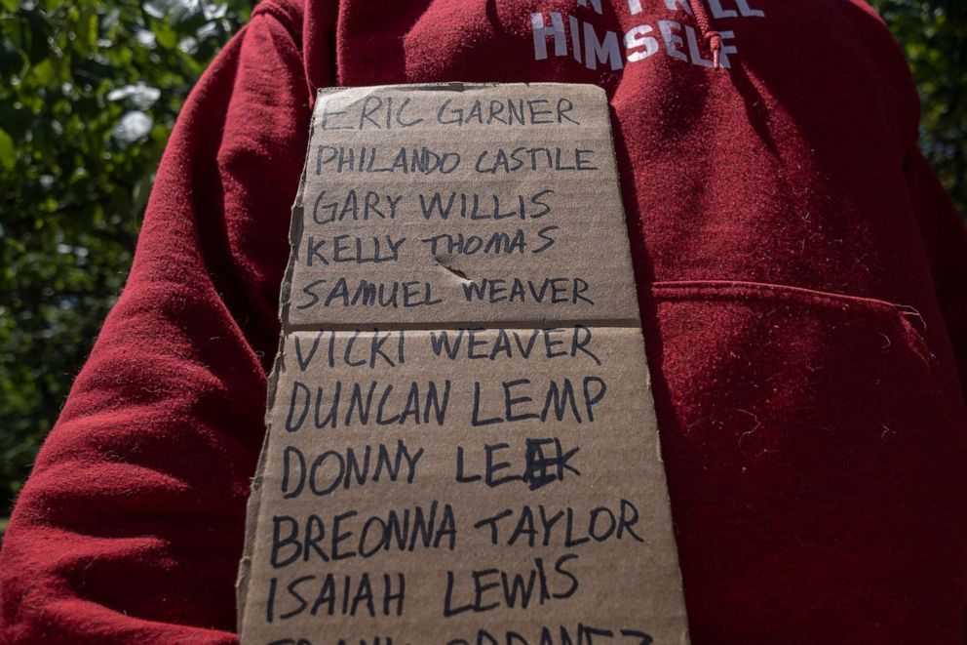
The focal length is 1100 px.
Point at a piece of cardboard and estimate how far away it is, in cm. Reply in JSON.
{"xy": [461, 384], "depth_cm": 69.2}
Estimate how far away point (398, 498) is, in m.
0.663
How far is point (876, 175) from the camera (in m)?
0.836
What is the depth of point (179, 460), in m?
0.714
